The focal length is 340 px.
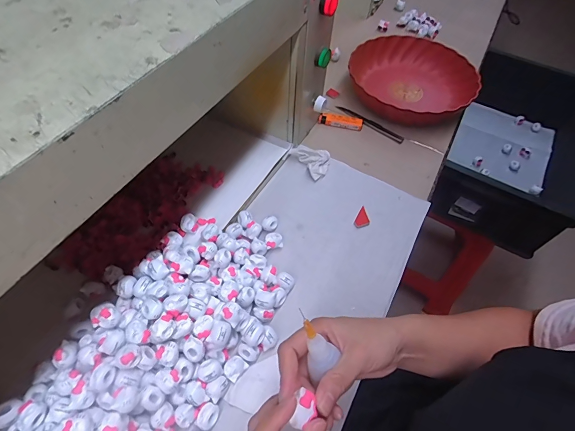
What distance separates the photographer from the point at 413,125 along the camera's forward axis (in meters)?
0.601

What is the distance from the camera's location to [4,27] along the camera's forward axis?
262 millimetres

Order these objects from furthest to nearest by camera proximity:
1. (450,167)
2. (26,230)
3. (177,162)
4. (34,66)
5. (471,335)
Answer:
1. (450,167)
2. (177,162)
3. (471,335)
4. (34,66)
5. (26,230)

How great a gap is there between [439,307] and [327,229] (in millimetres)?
802

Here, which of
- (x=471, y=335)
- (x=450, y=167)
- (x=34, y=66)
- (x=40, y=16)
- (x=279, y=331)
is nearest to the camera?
(x=34, y=66)

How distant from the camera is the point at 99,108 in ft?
0.725

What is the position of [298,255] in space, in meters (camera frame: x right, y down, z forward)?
(0.015, 0.056, 0.479)

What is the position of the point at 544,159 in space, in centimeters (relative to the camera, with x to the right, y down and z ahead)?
(66.7, -14.4, 88.0)

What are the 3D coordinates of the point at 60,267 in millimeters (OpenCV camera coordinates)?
(-291, 66, 435)

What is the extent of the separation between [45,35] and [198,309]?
0.285m

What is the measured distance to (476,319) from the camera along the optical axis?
358 mm

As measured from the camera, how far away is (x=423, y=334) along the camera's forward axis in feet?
1.008

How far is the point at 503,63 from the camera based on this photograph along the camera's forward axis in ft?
2.750

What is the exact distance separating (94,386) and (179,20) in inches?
13.28

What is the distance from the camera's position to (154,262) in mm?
392

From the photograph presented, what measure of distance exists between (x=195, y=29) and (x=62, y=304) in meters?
0.369

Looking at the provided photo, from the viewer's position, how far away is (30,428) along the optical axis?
1.036ft

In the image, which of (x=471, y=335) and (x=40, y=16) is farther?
(x=471, y=335)

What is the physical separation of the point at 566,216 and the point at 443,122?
28.2 cm

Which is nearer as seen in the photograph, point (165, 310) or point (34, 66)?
point (34, 66)

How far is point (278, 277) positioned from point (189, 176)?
21.2cm

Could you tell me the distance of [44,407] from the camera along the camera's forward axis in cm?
32.5

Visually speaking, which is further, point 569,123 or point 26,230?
point 569,123
